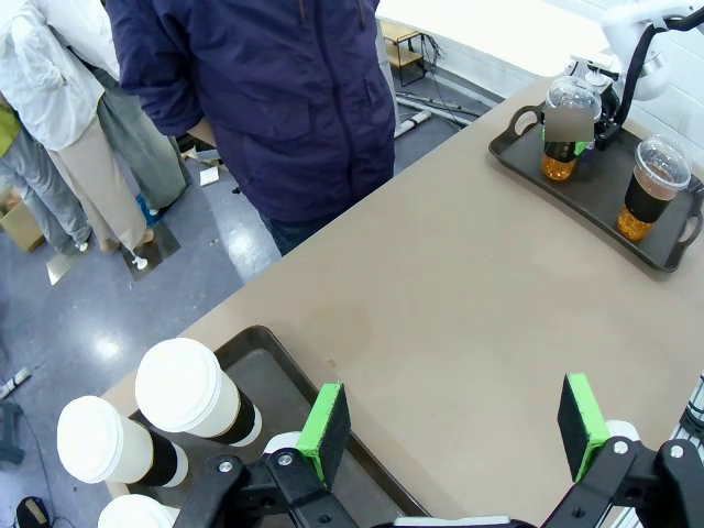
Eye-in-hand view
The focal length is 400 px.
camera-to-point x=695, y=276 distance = 0.48 metres
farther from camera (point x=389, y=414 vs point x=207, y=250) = point x=207, y=250
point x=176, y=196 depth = 2.00 metres
